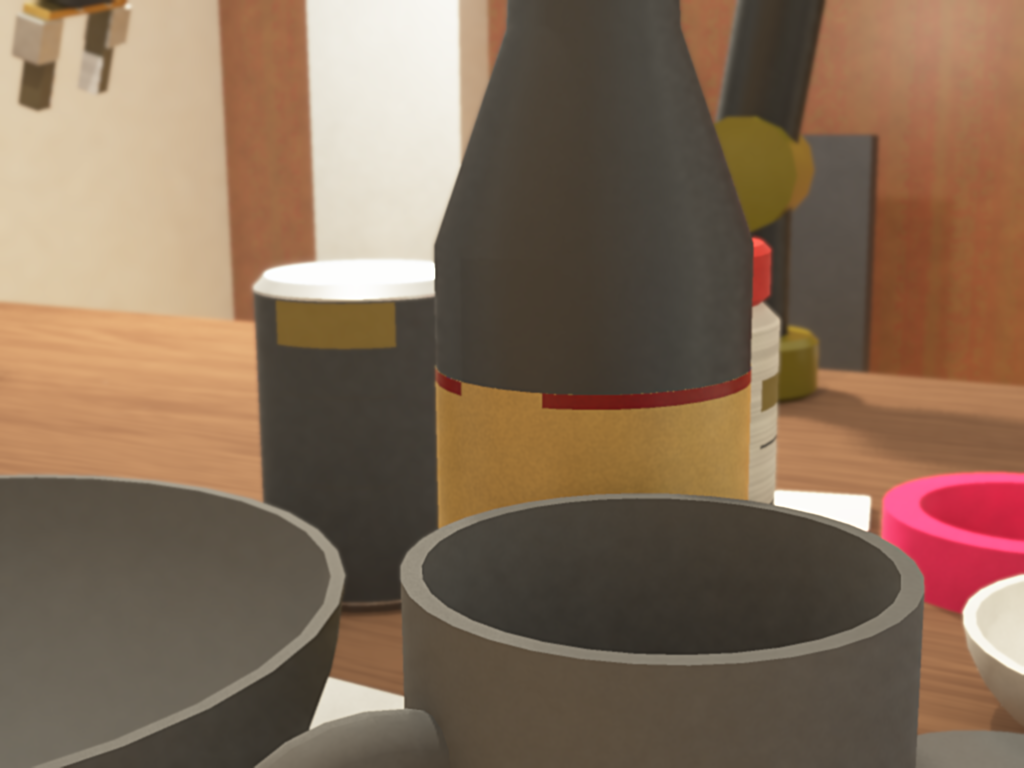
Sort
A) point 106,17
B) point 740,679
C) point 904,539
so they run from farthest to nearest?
1. point 106,17
2. point 904,539
3. point 740,679

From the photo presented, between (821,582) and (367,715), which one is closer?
(367,715)

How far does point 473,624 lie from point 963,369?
361.9 cm

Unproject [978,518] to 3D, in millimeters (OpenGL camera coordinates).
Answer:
(177, -51, -526)

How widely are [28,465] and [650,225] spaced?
0.499 metres

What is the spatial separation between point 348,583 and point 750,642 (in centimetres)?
24.8

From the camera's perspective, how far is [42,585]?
36.8cm

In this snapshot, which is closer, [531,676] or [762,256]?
[531,676]

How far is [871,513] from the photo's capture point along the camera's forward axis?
1.864ft

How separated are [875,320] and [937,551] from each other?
3308mm

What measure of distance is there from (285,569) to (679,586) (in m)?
0.128

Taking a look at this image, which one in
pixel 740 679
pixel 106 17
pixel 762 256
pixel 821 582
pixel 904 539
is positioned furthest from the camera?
pixel 106 17

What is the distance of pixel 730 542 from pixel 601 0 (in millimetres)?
94

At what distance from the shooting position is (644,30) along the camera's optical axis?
0.240 metres

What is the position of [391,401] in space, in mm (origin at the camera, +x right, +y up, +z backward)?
(-39, -6, -446)

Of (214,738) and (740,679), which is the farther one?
(214,738)

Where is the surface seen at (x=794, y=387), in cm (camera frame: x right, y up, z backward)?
(15.7, -0.2, -77.4)

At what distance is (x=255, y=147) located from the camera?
14.008 ft

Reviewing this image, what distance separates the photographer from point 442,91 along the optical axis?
64.25 inches

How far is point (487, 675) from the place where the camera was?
6.69 inches

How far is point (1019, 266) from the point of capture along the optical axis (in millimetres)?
3498

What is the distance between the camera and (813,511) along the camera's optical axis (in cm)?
55.6

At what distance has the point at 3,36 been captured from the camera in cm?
340.2
